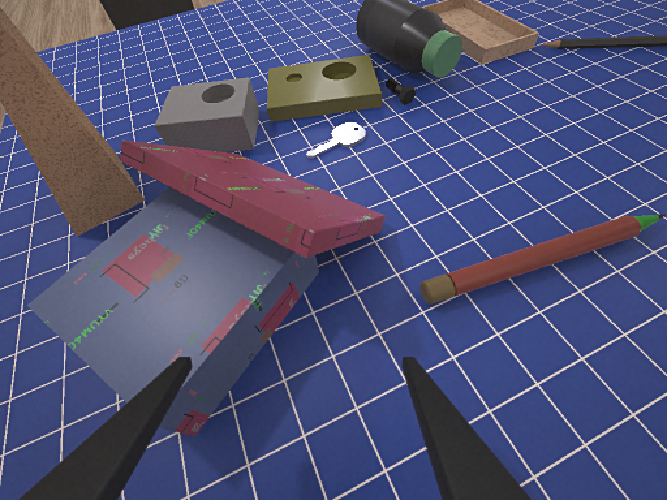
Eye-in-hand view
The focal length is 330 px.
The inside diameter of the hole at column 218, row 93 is 26 mm.
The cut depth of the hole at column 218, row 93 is 10 mm.
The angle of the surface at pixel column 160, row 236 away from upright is 90°.
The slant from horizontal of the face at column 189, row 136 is 90°.
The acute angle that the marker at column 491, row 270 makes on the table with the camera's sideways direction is 17°.
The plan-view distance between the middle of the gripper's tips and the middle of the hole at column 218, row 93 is 221 mm.
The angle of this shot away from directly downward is 35°.
